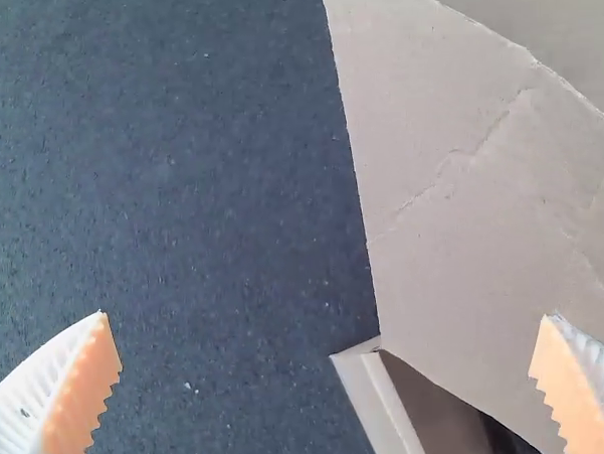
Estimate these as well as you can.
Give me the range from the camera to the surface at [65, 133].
0.277 m.
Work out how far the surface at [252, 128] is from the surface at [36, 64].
0.146 m.
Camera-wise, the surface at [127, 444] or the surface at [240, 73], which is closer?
The surface at [127, 444].
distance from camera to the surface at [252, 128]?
0.286 m.
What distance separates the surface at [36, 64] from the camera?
0.286 m.
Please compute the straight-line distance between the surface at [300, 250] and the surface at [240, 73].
0.103 m.
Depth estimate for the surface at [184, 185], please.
0.275 m.
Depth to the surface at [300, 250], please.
0.271 m.
